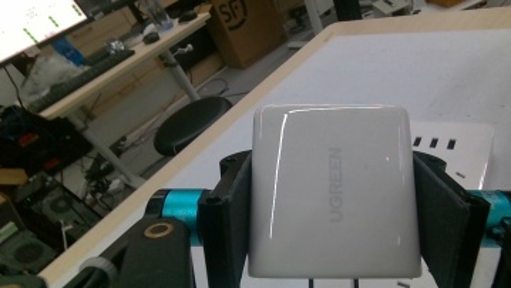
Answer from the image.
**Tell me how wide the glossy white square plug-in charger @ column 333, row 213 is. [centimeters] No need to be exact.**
4 centimeters.

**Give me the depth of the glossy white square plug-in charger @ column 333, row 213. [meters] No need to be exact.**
0.08 meters.

